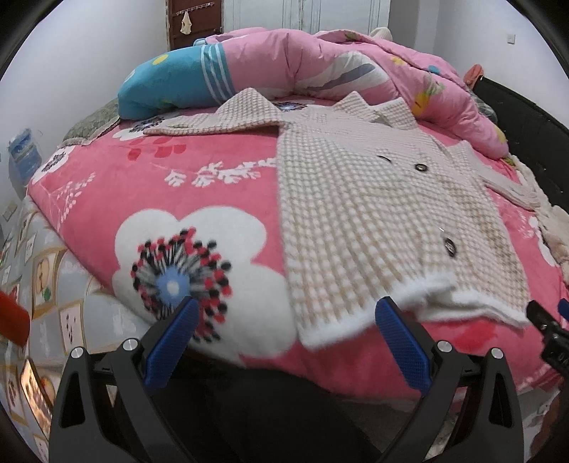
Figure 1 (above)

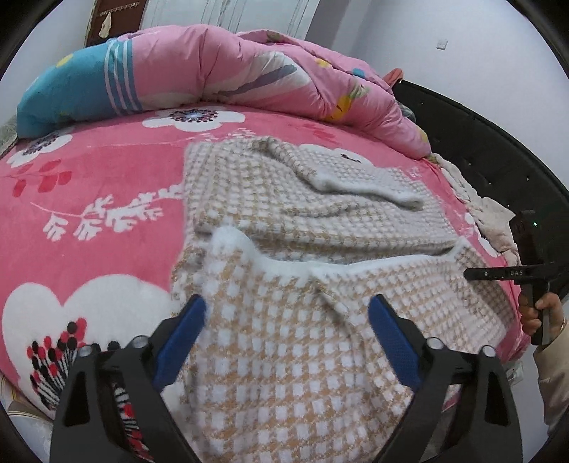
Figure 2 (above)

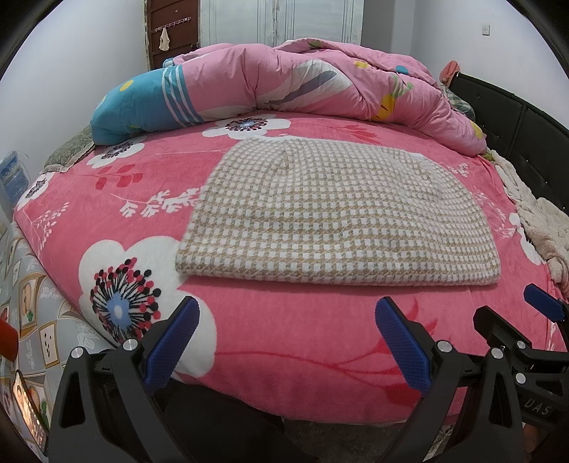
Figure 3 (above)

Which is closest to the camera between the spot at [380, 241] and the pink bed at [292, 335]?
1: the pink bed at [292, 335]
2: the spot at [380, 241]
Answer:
1: the pink bed at [292, 335]
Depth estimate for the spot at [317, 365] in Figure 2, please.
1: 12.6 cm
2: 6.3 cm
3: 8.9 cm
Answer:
1: 12.6 cm
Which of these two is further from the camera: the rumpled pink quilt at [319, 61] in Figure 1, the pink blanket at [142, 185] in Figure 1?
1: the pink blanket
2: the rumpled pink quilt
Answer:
2: the rumpled pink quilt
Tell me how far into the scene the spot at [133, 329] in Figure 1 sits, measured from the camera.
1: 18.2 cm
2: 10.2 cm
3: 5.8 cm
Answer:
1: 18.2 cm
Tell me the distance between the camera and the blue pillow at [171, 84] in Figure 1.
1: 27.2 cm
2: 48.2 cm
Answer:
2: 48.2 cm
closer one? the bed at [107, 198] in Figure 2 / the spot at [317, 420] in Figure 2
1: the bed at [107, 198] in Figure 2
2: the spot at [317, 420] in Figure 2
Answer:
2: the spot at [317, 420] in Figure 2
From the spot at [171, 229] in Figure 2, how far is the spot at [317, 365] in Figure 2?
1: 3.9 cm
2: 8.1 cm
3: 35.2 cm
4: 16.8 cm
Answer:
4: 16.8 cm
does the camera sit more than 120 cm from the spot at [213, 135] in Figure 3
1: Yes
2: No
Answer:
2: No
